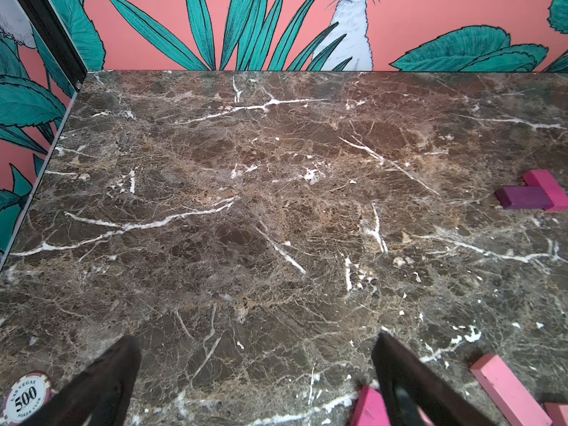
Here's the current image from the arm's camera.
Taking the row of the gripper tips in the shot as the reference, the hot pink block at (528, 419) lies below it.
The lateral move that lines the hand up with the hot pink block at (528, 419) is 26.1 cm right.
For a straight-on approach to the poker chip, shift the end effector 21.8 cm left and 16.9 cm down.
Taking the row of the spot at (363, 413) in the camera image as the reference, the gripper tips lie above it.
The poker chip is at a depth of 23.4 cm.
